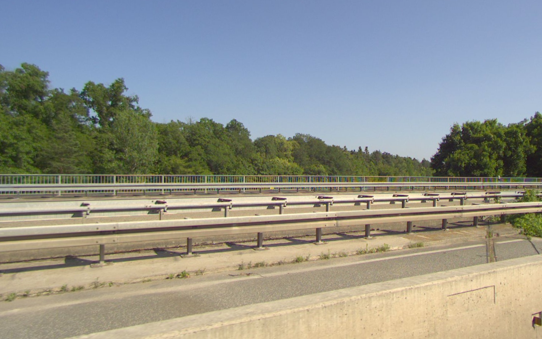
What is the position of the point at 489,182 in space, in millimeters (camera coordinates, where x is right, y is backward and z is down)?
(20476, -33849, 1140)

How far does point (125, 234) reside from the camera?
5687 mm

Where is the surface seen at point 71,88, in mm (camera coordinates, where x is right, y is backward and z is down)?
(-35722, -70464, -13947)

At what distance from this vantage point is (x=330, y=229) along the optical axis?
340 inches

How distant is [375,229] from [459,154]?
33916 millimetres

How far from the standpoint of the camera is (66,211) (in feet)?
23.3

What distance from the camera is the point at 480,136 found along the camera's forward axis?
40.3 metres

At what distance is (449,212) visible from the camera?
915 centimetres

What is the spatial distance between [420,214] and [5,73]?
2401 inches

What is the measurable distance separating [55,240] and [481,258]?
22.6 feet

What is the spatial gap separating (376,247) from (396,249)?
0.46 metres

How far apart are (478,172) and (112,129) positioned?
5760 centimetres

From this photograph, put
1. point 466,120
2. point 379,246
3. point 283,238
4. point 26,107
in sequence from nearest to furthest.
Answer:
point 379,246 → point 283,238 → point 466,120 → point 26,107

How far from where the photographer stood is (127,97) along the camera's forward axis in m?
72.9

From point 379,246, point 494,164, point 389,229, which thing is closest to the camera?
point 379,246

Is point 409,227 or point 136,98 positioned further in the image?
point 136,98

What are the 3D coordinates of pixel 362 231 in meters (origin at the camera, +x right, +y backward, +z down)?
(2.13, -8.62, 1.39)

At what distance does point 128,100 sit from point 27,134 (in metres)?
27.0

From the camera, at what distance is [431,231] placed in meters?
8.81

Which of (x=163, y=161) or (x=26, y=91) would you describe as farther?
(x=163, y=161)

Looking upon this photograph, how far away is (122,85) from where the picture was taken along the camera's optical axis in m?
67.8

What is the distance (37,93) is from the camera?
5825 cm

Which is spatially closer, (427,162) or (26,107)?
(427,162)
